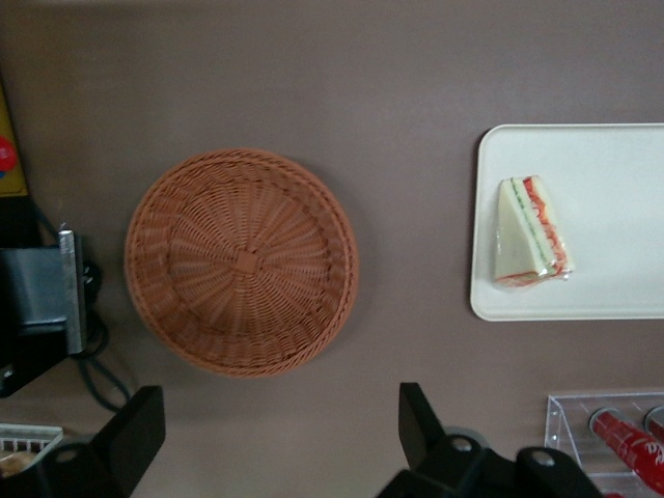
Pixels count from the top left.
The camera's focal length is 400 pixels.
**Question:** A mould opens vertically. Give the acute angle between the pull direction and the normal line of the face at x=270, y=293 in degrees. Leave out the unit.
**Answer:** 1

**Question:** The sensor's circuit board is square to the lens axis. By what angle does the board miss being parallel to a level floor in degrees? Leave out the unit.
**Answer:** 11

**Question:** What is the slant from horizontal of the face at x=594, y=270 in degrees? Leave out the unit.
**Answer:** 0

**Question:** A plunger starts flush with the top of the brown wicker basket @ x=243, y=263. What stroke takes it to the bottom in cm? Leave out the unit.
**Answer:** 4

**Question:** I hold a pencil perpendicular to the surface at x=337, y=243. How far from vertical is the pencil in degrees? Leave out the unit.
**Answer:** 60

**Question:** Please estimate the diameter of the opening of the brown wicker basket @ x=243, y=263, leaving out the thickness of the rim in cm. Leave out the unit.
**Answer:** 27

